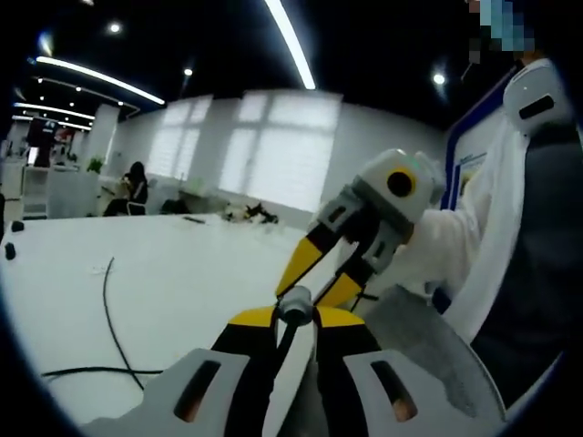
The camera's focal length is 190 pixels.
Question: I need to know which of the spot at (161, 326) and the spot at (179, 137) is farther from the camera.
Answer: The spot at (179, 137).

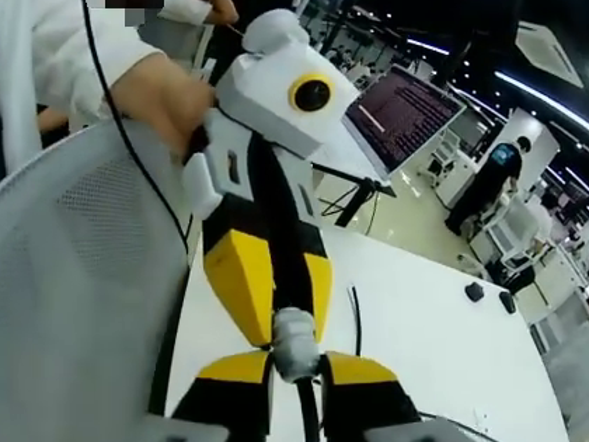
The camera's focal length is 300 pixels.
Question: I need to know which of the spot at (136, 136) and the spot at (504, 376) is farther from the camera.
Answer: The spot at (504, 376).

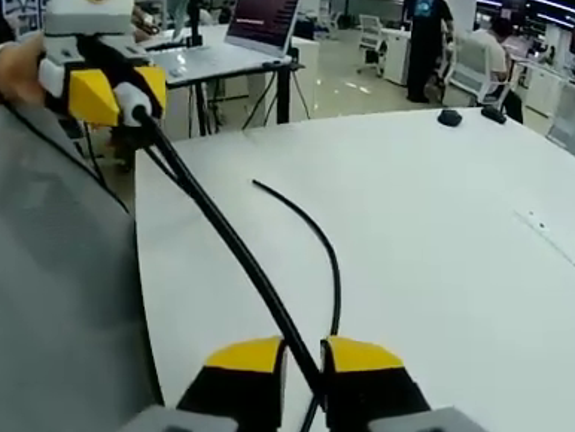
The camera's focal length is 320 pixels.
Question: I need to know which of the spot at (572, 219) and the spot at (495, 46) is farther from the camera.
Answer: The spot at (495, 46).

